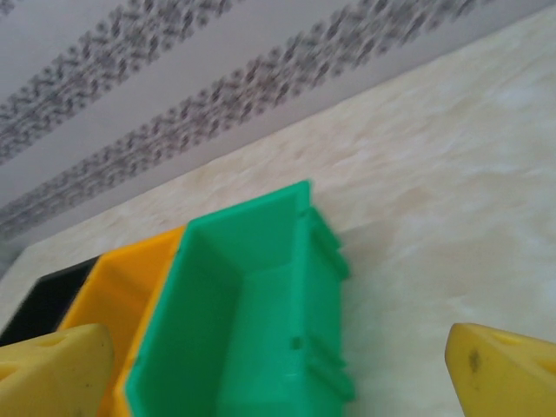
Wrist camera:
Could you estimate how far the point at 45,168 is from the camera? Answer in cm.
about 60.9 cm
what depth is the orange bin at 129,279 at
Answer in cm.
about 35.6 cm
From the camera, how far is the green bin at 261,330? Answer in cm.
about 28.0 cm
